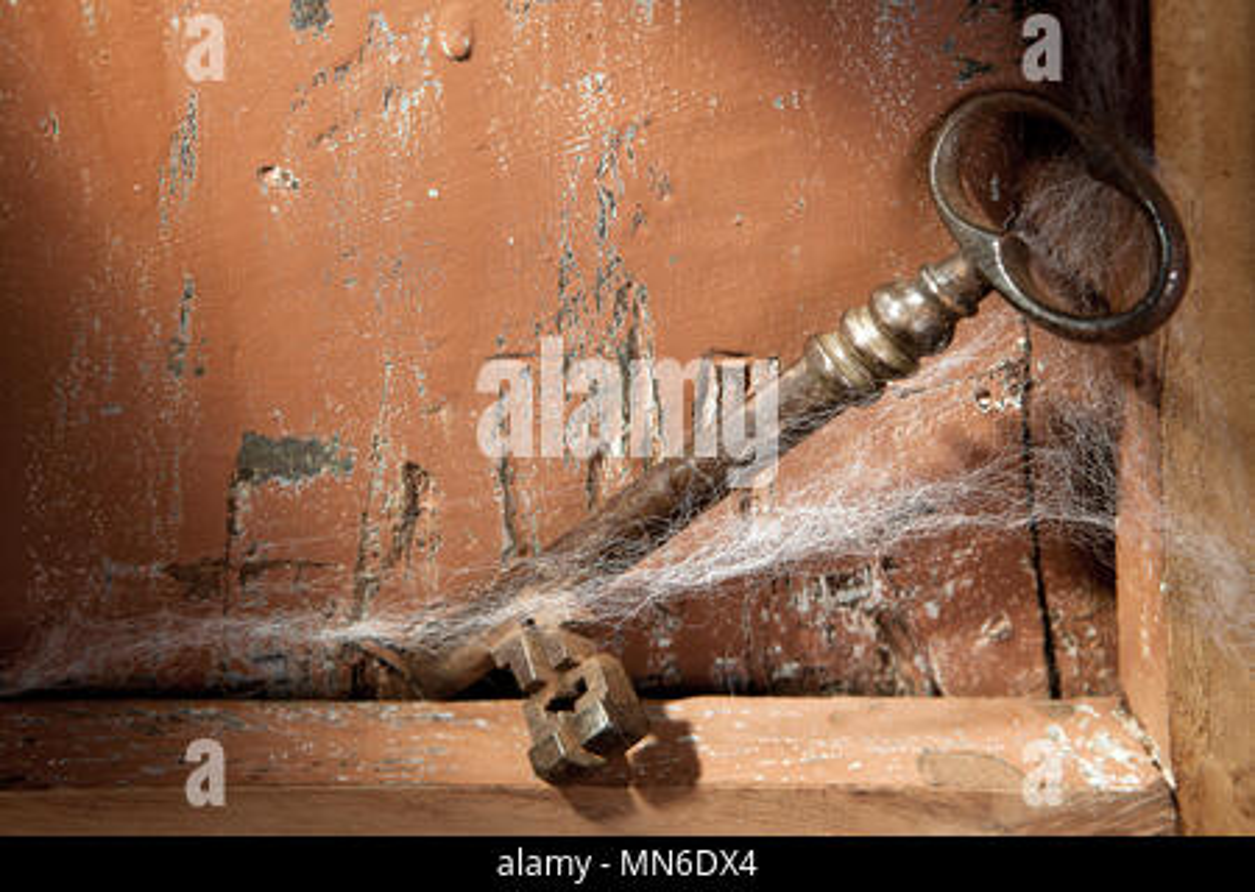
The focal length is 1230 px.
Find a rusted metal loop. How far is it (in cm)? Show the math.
Location: (1016, 252)
Edge pixels: (941, 129), (1172, 310)
Size in pixels = √((1172 − 941)² + (310 − 129)²) = 293 px
Real size ≈ 4.0 cm
Distance = focal length × real size / size in pixels = 1230 × 4.0 / 293 = 16.8 cm
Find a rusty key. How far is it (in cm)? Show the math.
Location: (807, 400)
Edge pixels: (422, 695), (1125, 149)
Size in pixels = √((1125 − 422)² + (695 − 149)²) = 890 px
Real size ≈ 13.9 cm
Distance = focal length × real size / size in pixels = 1230 × 13.9 / 890 = 19.2 cm
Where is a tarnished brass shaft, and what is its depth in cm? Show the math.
Location: (709, 478)
Edge pixels: (419, 684), (971, 271)
Size in pixels = √((971 − 419)² + (684 − 271)²) = 689 px
Real size ≈ 10.8 cm
Distance = focal length × real size / size in pixels = 1230 × 10.8 / 689 = 19.3 cm
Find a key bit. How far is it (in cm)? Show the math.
Location: (570, 701)
Edge pixels: (525, 623), (606, 762)
Size in pixels = √((606 − 525)² + (762 − 623)²) = 161 px
Real size ≈ 2.6 cm
Distance = focal length × real size / size in pixels = 1230 × 2.6 / 161 = 19.9 cm
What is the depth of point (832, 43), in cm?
21.7
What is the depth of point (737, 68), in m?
0.218
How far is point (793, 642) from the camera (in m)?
0.230
